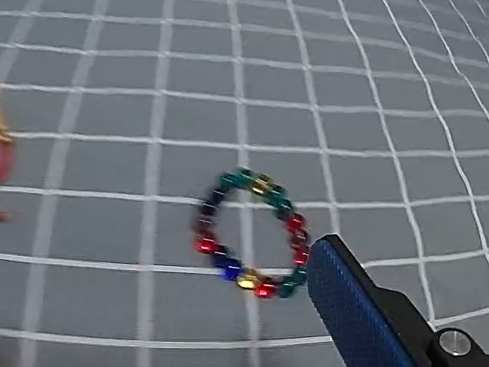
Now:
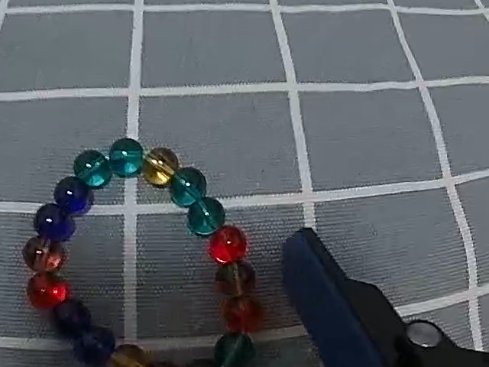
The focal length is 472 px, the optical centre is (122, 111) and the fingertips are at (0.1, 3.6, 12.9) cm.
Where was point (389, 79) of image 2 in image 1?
[377, 150]
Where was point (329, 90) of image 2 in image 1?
[343, 154]
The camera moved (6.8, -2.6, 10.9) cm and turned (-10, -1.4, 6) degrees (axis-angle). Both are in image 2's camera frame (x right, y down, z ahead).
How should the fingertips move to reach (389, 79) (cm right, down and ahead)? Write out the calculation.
In image 1: (377, 150)
Lens distortion: too large to triangulate
Estimated depth ≈ 14.0 cm
Right of the camera ≈ 8.9 cm
Down from the camera ≈ -1.1 cm
Offset = (right, down, depth) - fingertips = (8.9, -1.1, 14.0) - (0.1, 3.6, 12.9) = (8.8, -4.7, 1.1) cm
If I closed now, would that point be between the fingertips? no
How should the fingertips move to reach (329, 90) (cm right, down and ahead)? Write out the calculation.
In image 1: (343, 154)
Lens distortion: too large to triangulate
Estimated depth ≈ 13.9 cm
Right of the camera ≈ 6.5 cm
Down from the camera ≈ -0.6 cm
Offset = (right, down, depth) - fingertips = (6.5, -0.6, 13.9) - (0.1, 3.6, 12.9) = (6.4, -4.2, 1.0) cm
If I closed now, would that point be between the fingertips? no
